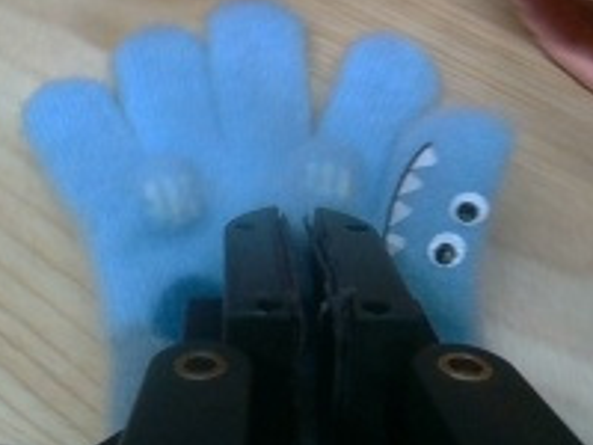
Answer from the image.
* **camera range to pixel 229,215 (centimetres):** 10.0
* **pixel 295,372 to pixel 348,422 dist (centimetres):** 0.9
* **camera depth of pixel 306,253 (centimetres):** 9.8
* **depth of pixel 348,422 (centimetres):** 7.7
* **viewer distance to pixel 295,372 (centimetres):** 7.7
